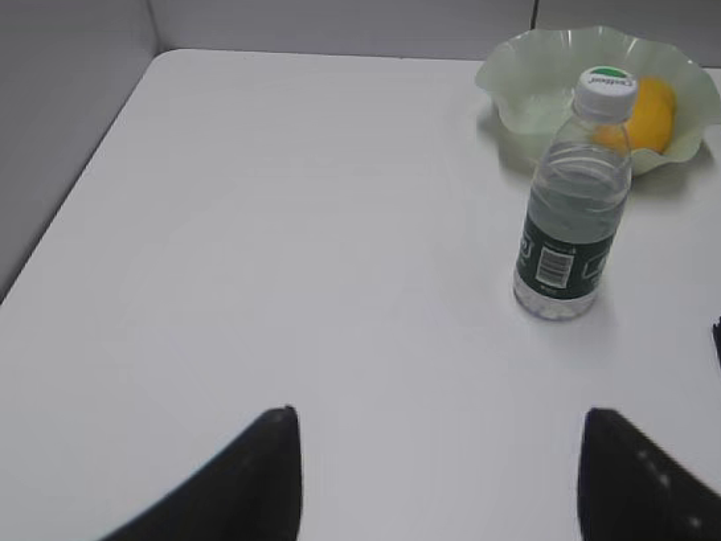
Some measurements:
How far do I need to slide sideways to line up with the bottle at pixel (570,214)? 0.084 meters right
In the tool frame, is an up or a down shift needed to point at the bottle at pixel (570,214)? down
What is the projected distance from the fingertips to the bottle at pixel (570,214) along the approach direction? 0.277 meters
